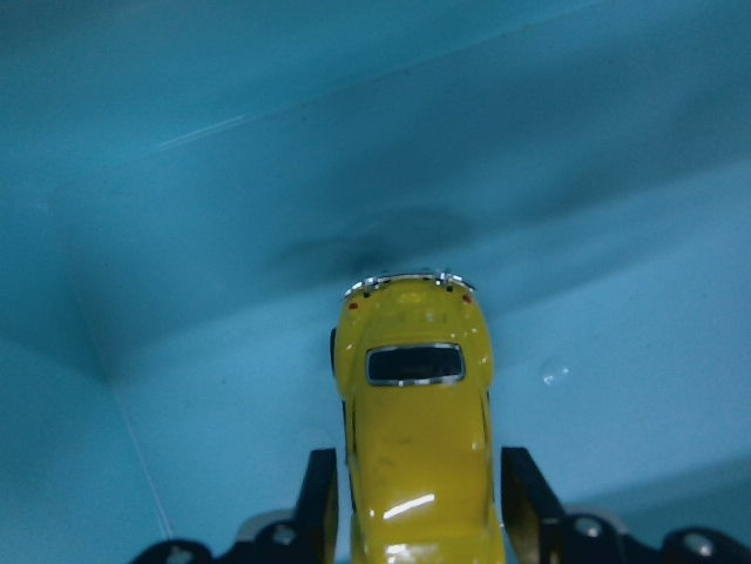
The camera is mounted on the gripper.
EE-frame delta to the yellow beetle car seen at [417, 411]: 0.2 cm to the left, then 2.8 cm up, then 2.1 cm back.
